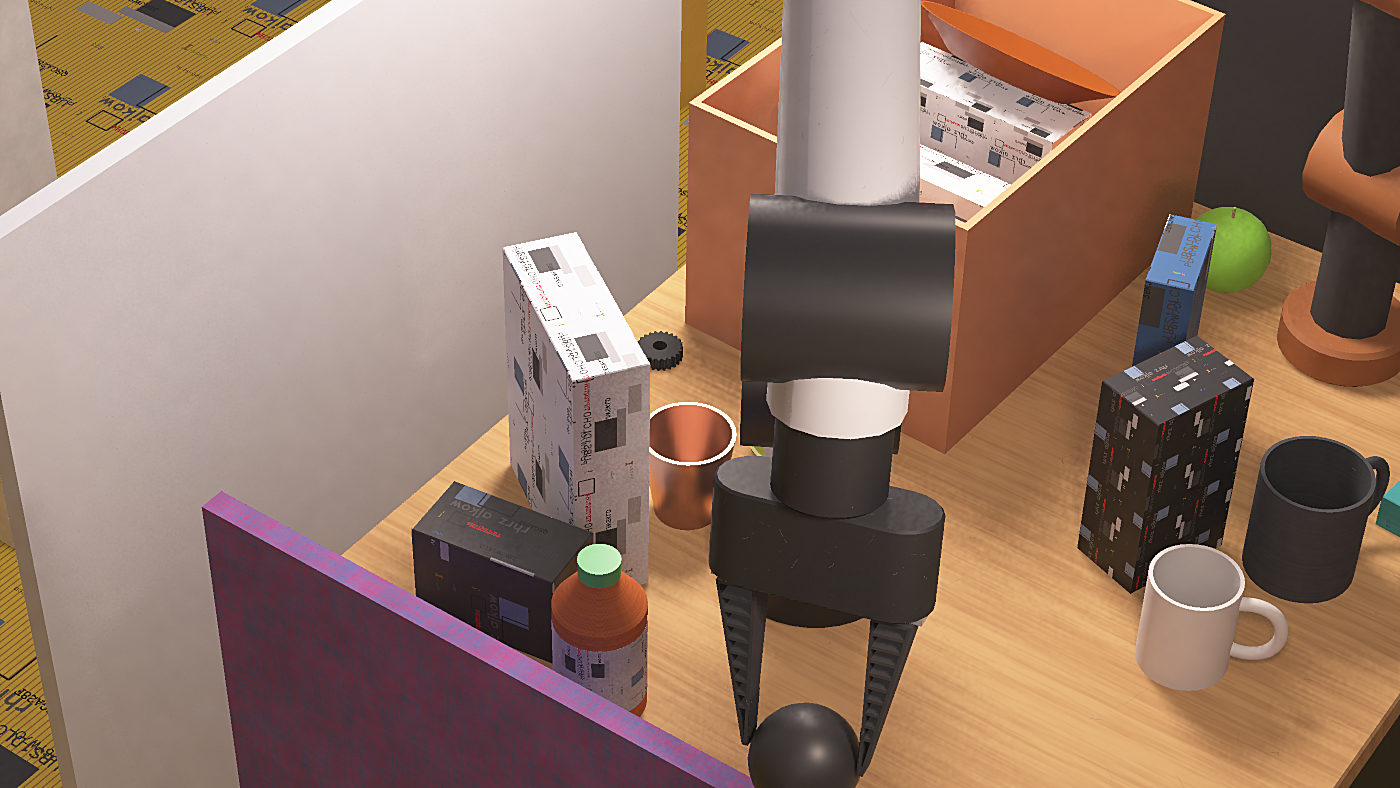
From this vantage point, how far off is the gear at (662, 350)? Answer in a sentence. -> The gear at (662, 350) lies at roughly 2.21 m from the camera.
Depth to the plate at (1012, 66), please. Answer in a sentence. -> The distance from the camera to the plate at (1012, 66) is 2.17 m.
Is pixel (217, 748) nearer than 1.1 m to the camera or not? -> Nope.
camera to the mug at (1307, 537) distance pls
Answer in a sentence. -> The distance from the camera to the mug at (1307, 537) is 1.98 m.
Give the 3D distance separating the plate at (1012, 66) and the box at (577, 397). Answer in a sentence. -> The estimated distance from the box at (577, 397) to the plate at (1012, 66) is 0.51 m.
